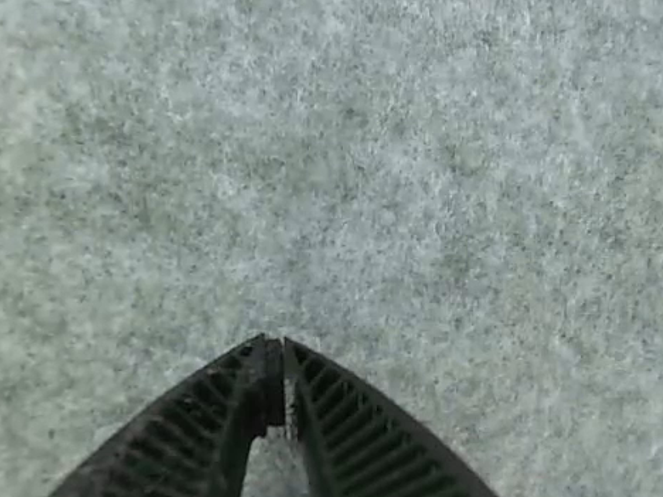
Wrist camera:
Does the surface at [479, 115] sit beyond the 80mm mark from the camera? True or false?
True.
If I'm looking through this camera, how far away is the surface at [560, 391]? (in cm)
14.3cm.
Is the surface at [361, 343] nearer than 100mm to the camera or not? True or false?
False.
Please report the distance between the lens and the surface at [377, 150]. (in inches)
5.6in.
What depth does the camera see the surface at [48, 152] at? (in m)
0.133m.
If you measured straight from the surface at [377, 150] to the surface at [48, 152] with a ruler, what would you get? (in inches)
2.7in.
